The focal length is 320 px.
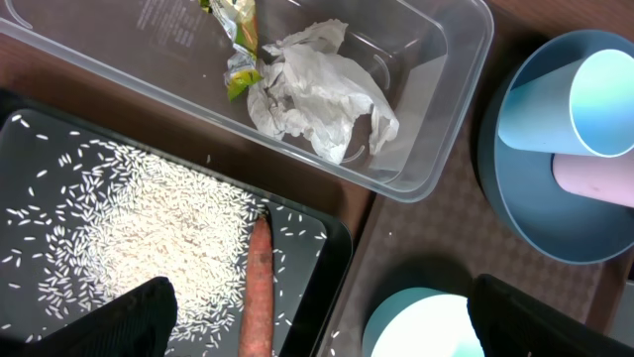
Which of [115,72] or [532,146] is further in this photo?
[532,146]

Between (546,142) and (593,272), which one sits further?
(593,272)

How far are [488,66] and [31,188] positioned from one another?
0.39 metres

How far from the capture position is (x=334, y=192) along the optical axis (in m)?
0.28

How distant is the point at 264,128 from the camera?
0.23 m

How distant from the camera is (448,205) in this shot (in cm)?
30.1

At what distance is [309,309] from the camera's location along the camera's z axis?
275mm

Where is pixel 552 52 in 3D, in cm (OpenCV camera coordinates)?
(20.4, -11.1, 27.9)

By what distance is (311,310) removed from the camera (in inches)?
10.79

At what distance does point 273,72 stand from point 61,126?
0.520ft

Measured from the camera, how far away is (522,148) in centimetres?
29.9

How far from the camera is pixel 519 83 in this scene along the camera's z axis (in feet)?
0.98

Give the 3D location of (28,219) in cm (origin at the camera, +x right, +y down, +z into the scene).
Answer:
(-20.7, 2.9, 22.6)

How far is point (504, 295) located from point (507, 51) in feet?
1.01

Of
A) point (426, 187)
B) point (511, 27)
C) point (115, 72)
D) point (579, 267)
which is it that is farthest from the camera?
point (579, 267)

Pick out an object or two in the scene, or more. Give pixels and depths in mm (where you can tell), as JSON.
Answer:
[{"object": "clear tub", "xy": [436, 149]}, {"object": "crumpled paper", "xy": [317, 90], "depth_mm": 214}, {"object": "black tray", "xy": [327, 238], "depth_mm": 277}, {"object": "carrot", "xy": [260, 289], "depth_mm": 245}]

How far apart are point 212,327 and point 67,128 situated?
18.5 cm

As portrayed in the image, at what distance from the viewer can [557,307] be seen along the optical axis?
337 millimetres
